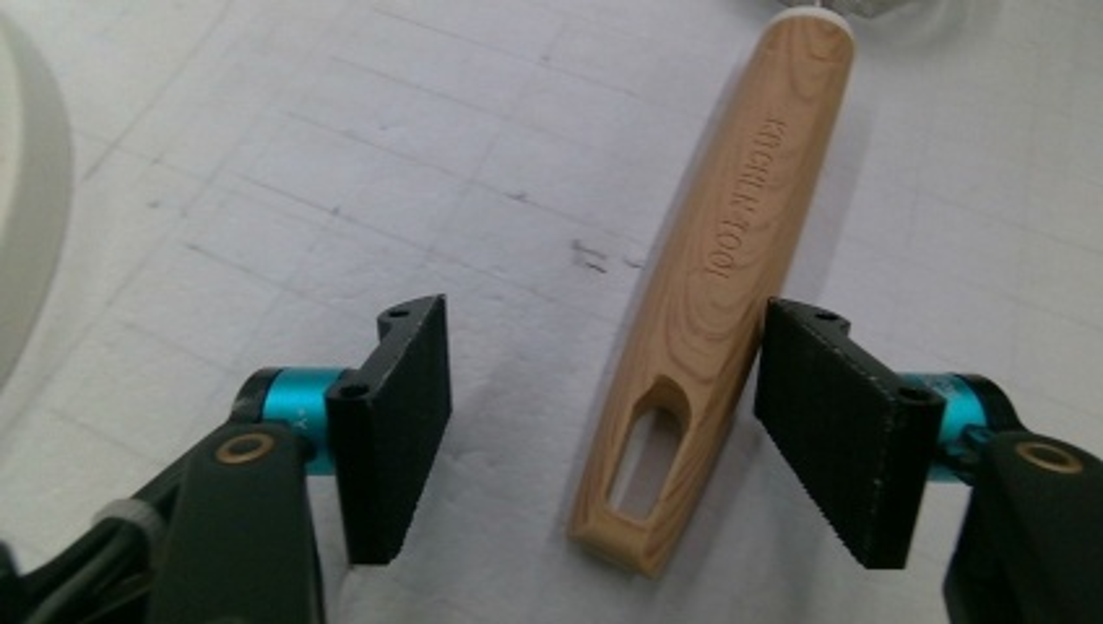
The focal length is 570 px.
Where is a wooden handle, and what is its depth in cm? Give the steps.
Position in the image: (721, 266)
Endpoints: (660, 265), (765, 303)
Apparent span = sqrt((765 - 660)**2 + (303 - 265)**2) = 112 px
Actual span ~ 1.8 cm
Distance from the camera = focal length * actual span / apparent span = 570 * 1.8 / 112 = 9.2 cm
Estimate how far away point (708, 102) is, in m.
0.139
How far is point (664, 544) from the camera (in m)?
0.090
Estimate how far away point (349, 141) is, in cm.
13.1
